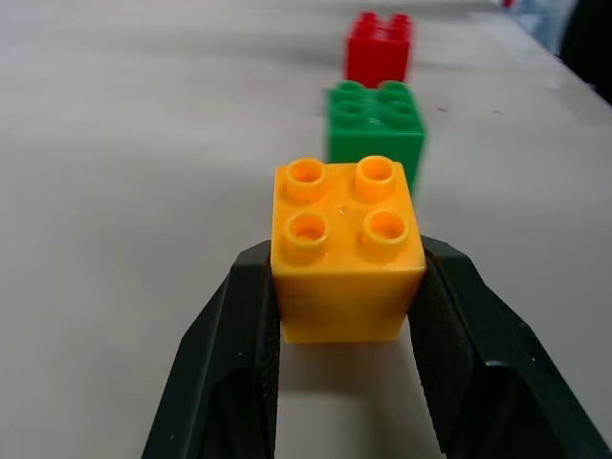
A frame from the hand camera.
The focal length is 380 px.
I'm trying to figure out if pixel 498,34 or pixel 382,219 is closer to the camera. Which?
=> pixel 382,219
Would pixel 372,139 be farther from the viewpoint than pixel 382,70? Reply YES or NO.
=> NO
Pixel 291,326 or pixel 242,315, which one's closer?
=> pixel 242,315
